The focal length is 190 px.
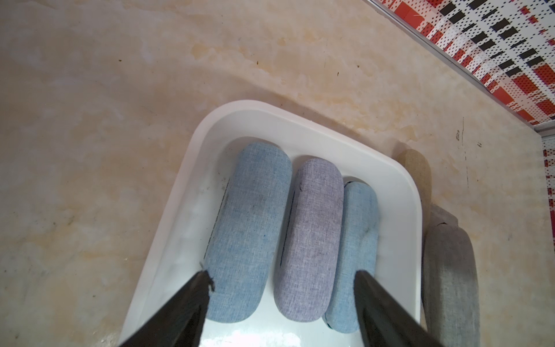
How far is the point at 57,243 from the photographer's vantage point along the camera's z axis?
0.526 feet

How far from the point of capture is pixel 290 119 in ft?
0.574

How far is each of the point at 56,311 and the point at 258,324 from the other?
0.171m

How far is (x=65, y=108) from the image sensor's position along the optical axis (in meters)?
0.175

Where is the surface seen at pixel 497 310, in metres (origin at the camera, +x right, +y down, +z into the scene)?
(0.406, 0.242, 0.361)

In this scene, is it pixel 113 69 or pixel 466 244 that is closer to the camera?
pixel 113 69

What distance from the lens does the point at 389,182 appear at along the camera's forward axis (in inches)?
9.21

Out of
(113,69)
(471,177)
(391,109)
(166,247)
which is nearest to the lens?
(166,247)

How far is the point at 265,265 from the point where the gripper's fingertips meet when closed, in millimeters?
92

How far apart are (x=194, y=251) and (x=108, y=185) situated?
0.317 ft

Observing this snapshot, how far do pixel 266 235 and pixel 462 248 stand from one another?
259mm

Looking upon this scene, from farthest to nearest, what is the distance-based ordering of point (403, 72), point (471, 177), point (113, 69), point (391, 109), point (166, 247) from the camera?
point (471, 177) → point (403, 72) → point (391, 109) → point (113, 69) → point (166, 247)

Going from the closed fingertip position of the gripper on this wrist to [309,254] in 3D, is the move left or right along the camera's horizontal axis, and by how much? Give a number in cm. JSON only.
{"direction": "right", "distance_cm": 3.0}

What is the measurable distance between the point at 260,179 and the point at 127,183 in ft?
0.410

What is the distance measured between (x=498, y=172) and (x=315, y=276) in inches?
20.70

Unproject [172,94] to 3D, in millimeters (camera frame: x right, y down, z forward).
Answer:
(-116, -78, 210)

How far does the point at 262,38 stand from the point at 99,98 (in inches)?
7.76

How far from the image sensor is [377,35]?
1.159 ft

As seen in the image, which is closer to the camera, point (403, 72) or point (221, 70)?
point (221, 70)

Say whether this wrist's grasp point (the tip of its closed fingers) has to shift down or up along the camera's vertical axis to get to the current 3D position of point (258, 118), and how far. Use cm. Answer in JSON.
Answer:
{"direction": "up", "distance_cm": 9.5}

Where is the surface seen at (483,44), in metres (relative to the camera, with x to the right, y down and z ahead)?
(0.468, -0.272, 0.445)

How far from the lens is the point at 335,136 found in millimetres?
191

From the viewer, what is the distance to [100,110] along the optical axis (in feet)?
0.605

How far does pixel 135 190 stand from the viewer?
0.607 ft

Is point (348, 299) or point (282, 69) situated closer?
point (348, 299)

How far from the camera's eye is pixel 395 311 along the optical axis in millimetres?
68

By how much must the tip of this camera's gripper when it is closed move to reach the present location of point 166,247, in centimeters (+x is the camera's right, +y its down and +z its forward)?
(-7.7, -0.2, 3.6)
